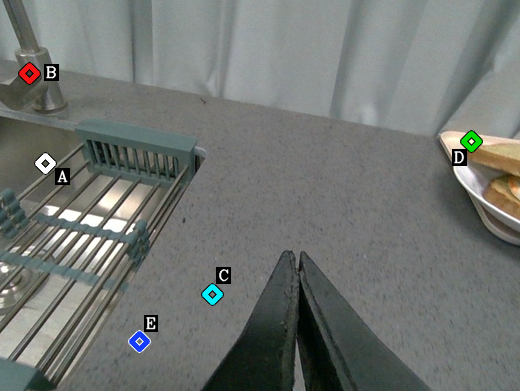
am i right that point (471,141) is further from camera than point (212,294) yes
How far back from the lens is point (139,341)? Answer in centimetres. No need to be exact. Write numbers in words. twenty-seven centimetres
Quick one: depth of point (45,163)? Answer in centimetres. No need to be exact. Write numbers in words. fifty-one centimetres
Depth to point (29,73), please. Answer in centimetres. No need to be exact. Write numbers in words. forty-eight centimetres
